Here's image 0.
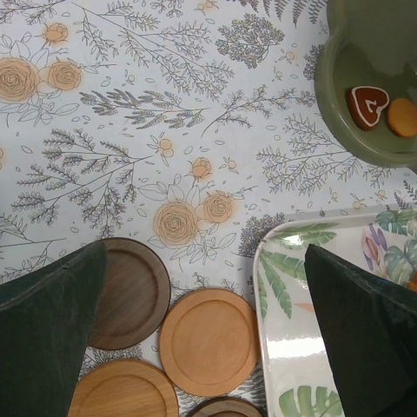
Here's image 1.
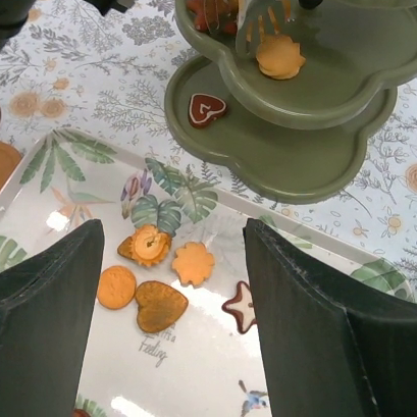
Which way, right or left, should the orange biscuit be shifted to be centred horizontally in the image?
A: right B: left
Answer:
A
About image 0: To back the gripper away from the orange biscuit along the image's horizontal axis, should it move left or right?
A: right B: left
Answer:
B
